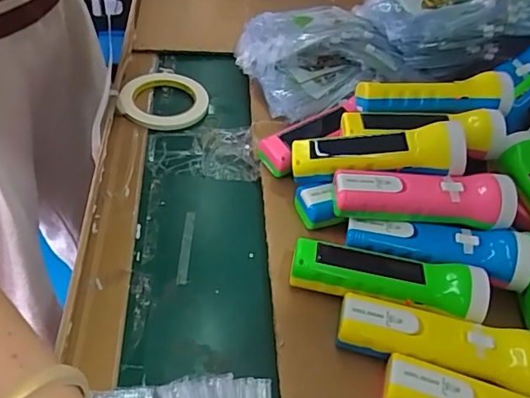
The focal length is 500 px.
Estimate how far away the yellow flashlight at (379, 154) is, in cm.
48.0
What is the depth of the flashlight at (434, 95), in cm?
52.2
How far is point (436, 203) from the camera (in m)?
0.439
